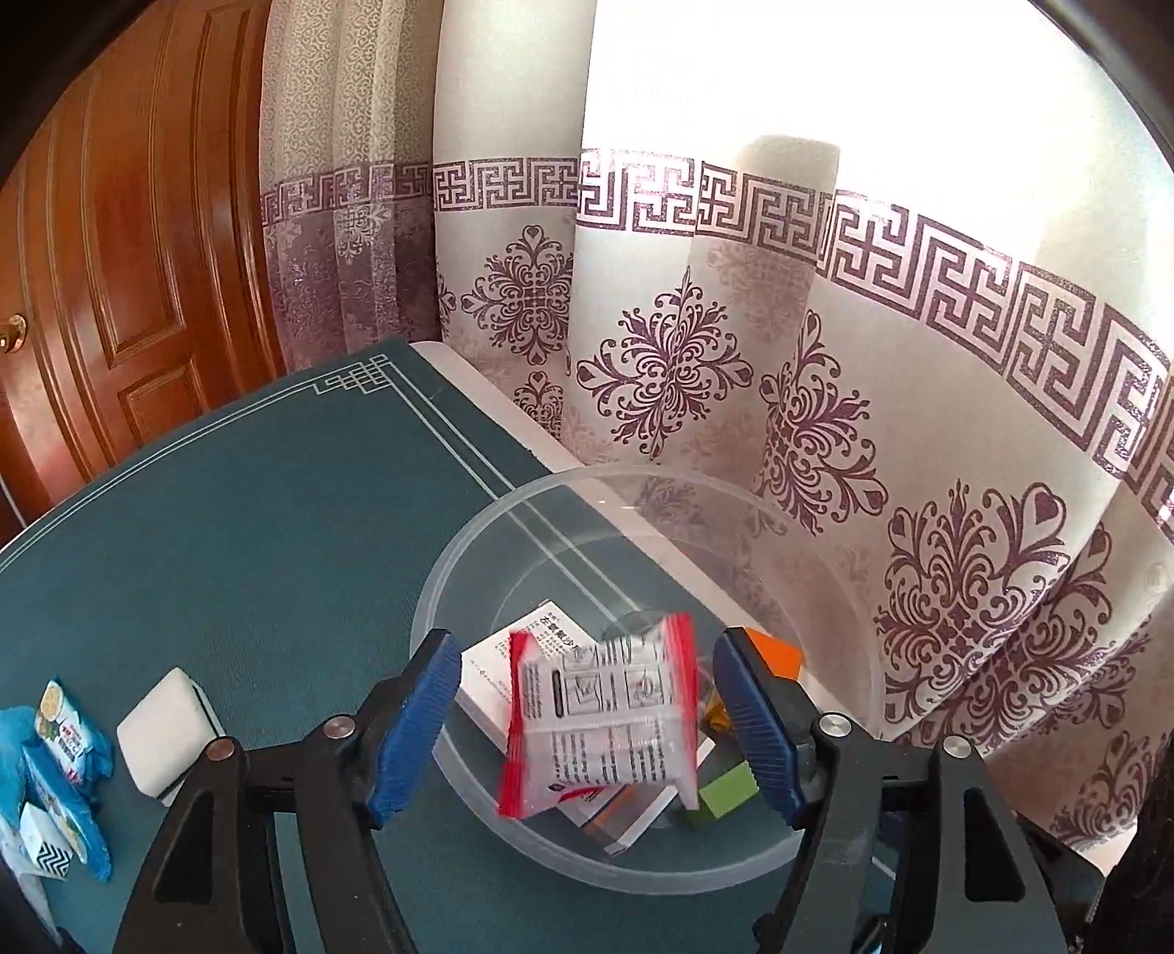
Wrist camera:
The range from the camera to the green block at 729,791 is 146 mm.
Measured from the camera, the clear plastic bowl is 269 mm away.
